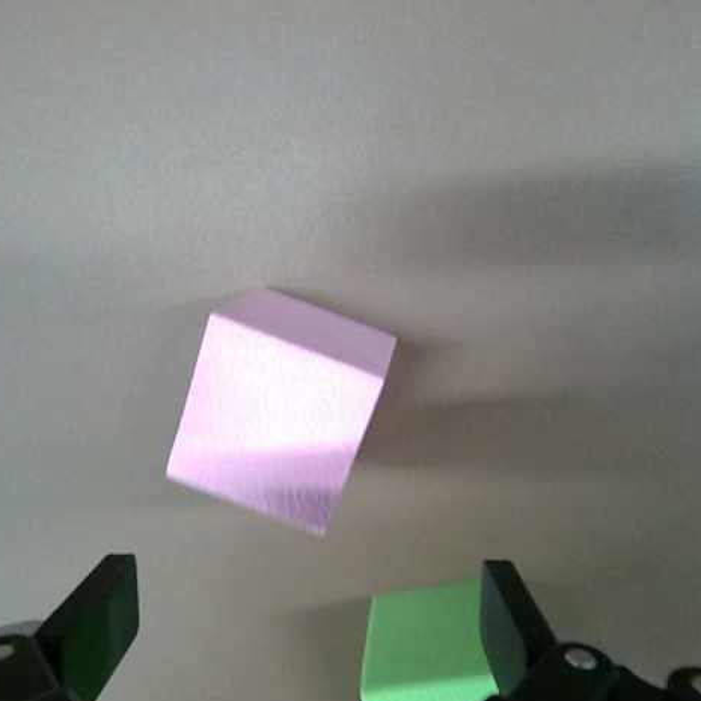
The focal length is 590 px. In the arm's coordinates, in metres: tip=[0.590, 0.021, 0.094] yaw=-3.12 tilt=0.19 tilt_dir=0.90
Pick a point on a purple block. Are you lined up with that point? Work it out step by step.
Purple block: pixel (290, 373)
Spot straight below the gripper: (328, 530)
Error right in the picture ≈ -0.010 m
Error up in the picture ≈ 0.054 m
Picture right, in the arm's axes = (cos(yaw), sin(yaw)) = (cos(-3.12), sin(-3.12)) = (-1.000, -0.022)
Picture up, in the arm's axes = (-sin(yaw), cos(yaw)) = (0.022, -1.000)
Move = error right × picture right + error up × picture up = -0.010 × (-1.000, -0.022) + 0.054 × (0.022, -1.000) = (0.011, -0.054) m
New position = tip + move = (0.590, 0.021) + (0.011, -0.054) = (0.601, -0.033) m
Length of the move = √(0.011² + (-0.054)²) = 0.055 m
Lined up (within 0.02 m)? 0.055 ≥ 0.02, so no
